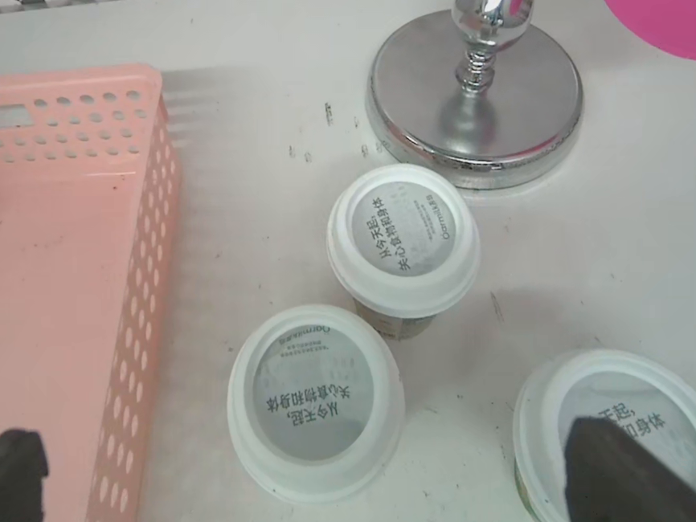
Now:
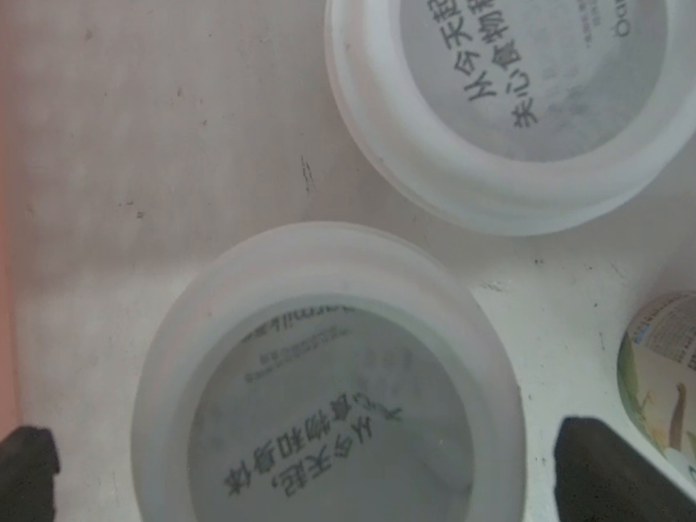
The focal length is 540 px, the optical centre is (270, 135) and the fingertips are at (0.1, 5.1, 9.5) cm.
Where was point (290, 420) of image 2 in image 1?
[299, 387]
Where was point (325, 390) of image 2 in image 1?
[315, 379]
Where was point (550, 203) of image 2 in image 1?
[412, 297]
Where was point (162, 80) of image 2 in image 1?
[251, 279]
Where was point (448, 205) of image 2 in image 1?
[373, 302]
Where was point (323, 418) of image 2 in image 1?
[313, 392]
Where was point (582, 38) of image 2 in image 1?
[427, 237]
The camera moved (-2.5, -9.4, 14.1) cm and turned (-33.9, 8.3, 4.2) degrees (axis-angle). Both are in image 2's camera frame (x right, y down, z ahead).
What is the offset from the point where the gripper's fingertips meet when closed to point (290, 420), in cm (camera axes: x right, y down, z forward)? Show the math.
Same point in image 1: (299, 387)
Lens distortion: small
With the camera's turn undone = (299, 387) rotated by (33.9, -8.3, -4.2) degrees = (225, 51)
Parallax in y = 51 - 420 = -369 px
Pixels from centre = 51 - 135 = -84 px
Depth = (focal length * move down - pixels from centre * move ahead) / parallax = (540 * (-9.4) - (-84) * 14.1) / (-369) = (-5076 - (-1184.4)) / (-369) = -3891.6 / (-369) = 10.5 cm
Right of the camera: about 0.4 cm
Down from the camera: about 5.2 cm
Offset = (right, down, depth) - fingertips = (0.4, 5.2, 10.5) - (0.1, 5.1, 9.5) = (0.3, 0.1, 1.0) cm
Would the fingertips close on that exact spot? maybe
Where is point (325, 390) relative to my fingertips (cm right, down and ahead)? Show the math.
Same point in image 1: (315, 379)
Lens distortion: small
With the camera's turn undone = (315, 379) rotated by (33.9, -8.3, -4.2) degrees = (239, 43)
Parallax in y = 43 - 390 = -347 px
Pixels from centre = 43 - 135 = -92 px
Depth = (focal length * move down - pixels from centre * move ahead) / parallax = (540 * (-9.4) - (-92) * 14.1) / (-347) = (-5076 - (-1297.2)) / (-347) = -3778.8 / (-347) = 10.9 cm
Right of the camera: about 1.1 cm
Down from the camera: about 4.8 cm
Offset = (right, down, depth) - fingertips = (1.1, 4.8, 10.9) - (0.1, 5.1, 9.5) = (1.0, -0.3, 1.4) cm
Would the fingertips close on that exact spot? maybe
